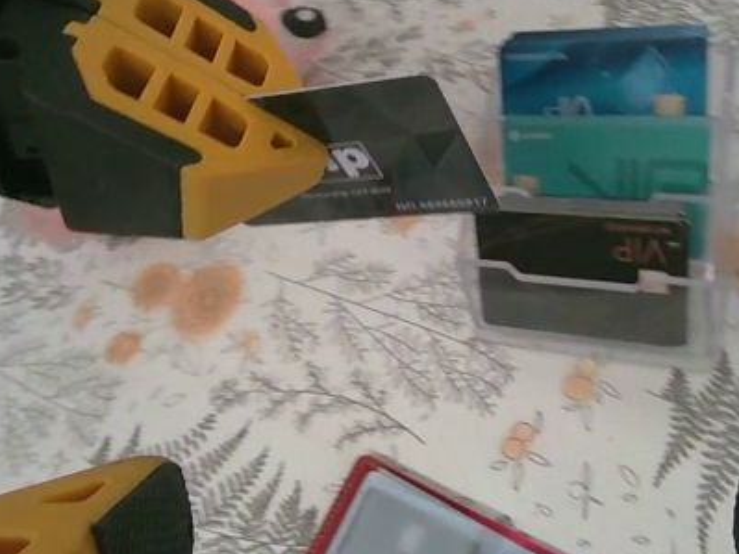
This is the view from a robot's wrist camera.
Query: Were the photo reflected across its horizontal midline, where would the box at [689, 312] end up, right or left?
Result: right
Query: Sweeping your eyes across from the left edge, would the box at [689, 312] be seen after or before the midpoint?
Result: after
